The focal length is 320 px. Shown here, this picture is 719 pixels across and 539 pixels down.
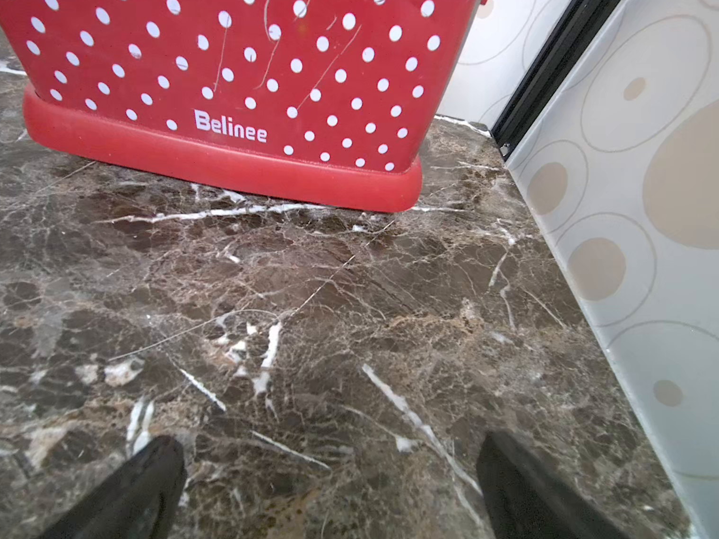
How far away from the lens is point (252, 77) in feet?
0.553

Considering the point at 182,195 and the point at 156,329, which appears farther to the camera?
the point at 182,195

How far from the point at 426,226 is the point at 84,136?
9.74 inches

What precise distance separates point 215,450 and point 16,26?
0.227 metres

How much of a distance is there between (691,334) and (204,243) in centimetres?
35.6

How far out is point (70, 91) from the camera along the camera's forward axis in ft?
0.563

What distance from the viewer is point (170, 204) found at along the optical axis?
0.210 meters

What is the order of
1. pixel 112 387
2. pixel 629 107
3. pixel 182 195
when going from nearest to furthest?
pixel 112 387
pixel 182 195
pixel 629 107

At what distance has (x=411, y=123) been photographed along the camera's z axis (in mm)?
198

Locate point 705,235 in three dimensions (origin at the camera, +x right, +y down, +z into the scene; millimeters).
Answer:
(253, -23, 258)

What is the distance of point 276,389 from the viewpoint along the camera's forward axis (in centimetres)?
16.3

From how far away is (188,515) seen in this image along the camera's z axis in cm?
12.5

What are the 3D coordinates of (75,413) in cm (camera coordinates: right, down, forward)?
(-12.8, 6.0, 13.1)

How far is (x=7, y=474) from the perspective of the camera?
11.4 centimetres

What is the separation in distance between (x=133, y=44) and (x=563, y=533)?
9.46 inches

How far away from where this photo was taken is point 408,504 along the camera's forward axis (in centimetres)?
15.2

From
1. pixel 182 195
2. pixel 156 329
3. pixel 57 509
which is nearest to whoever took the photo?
pixel 57 509

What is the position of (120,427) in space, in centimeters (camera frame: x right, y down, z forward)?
(-10.8, 6.6, 13.4)

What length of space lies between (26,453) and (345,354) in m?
0.147

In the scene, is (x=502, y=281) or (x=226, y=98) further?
(x=502, y=281)

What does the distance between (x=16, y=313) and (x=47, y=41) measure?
0.134 meters

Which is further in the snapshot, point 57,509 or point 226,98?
point 226,98

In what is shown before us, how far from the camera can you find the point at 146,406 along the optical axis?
0.141 m
